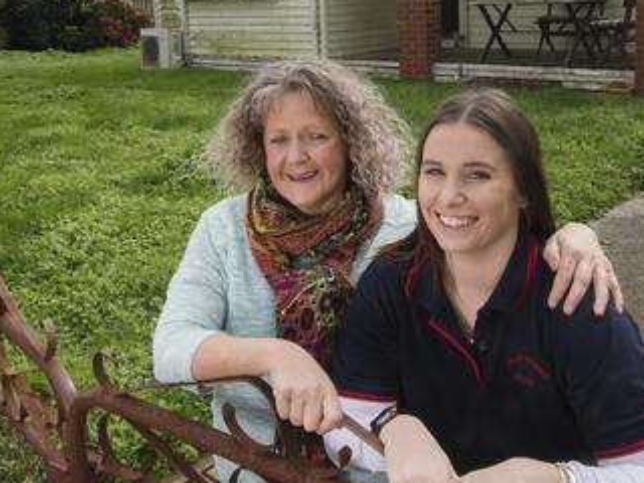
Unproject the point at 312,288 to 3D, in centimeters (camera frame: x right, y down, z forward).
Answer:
(-2, 9, 197)

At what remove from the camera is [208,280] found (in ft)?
6.67

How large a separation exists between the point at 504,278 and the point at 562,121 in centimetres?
832

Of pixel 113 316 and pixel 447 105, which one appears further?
pixel 113 316

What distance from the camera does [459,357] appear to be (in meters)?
1.64

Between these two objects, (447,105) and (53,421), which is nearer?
(447,105)

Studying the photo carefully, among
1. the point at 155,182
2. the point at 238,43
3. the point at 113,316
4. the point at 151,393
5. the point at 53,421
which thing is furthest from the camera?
the point at 238,43

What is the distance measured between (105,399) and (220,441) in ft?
1.01

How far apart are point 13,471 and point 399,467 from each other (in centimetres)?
259

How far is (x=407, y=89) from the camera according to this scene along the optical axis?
12.4 meters

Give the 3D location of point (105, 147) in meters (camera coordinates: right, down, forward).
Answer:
(-2.01, -0.87, 9.52)

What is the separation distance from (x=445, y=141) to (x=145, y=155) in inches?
299

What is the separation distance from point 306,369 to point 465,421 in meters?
0.28

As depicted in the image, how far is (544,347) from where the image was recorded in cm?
154

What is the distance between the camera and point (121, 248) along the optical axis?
6.26 m

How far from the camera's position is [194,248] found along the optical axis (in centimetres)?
209

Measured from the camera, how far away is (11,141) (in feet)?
32.8

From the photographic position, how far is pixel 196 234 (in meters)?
2.12

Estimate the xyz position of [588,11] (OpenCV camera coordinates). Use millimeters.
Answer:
(3328, -2877, 12361)

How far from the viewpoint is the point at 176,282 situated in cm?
204

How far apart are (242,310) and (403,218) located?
1.28 feet

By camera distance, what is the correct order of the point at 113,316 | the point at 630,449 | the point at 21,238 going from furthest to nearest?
the point at 21,238, the point at 113,316, the point at 630,449

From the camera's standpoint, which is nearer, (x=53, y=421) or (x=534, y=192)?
(x=534, y=192)
